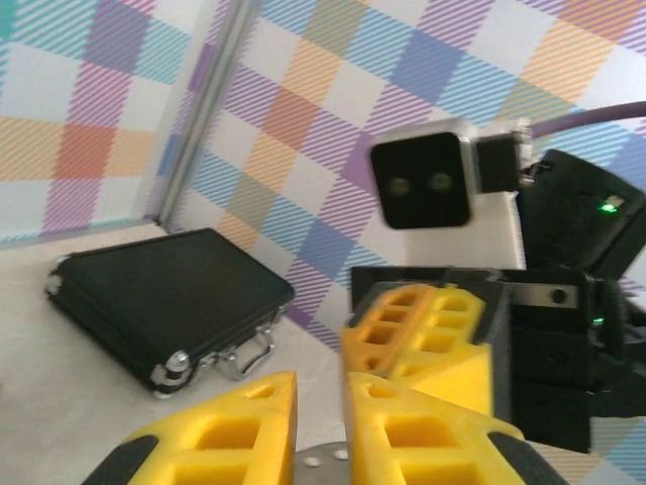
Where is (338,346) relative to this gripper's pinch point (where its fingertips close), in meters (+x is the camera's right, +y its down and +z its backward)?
(0.040, 0.162, -0.674)

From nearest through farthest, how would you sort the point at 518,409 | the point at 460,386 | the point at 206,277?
the point at 460,386, the point at 518,409, the point at 206,277

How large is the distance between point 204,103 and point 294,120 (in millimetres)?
178

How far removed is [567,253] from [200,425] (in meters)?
0.21

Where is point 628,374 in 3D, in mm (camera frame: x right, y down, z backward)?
(162, 68, -204)

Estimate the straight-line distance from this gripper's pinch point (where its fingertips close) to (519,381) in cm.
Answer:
10.4

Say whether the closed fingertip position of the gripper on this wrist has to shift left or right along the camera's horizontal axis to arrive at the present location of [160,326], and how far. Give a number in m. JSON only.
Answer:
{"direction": "left", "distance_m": 0.174}

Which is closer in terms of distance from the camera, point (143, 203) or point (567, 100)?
point (567, 100)

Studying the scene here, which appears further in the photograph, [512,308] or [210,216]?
[210,216]

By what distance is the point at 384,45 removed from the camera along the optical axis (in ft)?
2.14

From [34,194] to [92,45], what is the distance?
224 mm

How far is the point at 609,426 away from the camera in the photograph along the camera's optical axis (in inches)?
24.77

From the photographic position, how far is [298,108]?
0.72m

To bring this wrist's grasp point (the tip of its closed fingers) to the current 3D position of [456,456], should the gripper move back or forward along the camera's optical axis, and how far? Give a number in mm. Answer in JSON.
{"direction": "back", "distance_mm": 34}

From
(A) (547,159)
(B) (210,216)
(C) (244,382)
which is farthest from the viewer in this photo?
(B) (210,216)

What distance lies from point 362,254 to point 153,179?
1.419 feet

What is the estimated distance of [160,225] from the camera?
830 millimetres

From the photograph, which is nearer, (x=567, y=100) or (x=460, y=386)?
(x=460, y=386)

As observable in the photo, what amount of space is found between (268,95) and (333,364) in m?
0.49

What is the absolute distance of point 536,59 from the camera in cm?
58.3

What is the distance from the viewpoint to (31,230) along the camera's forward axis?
1.936 ft

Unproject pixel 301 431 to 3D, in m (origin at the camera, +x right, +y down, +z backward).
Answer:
(-0.020, 0.234, -0.490)

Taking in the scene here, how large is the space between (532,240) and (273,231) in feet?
1.97

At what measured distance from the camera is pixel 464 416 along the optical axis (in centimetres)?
6.9

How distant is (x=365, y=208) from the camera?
2.330 ft

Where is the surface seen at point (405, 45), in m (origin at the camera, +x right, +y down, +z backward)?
(0.143, -0.322, -0.642)

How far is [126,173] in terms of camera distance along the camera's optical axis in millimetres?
704
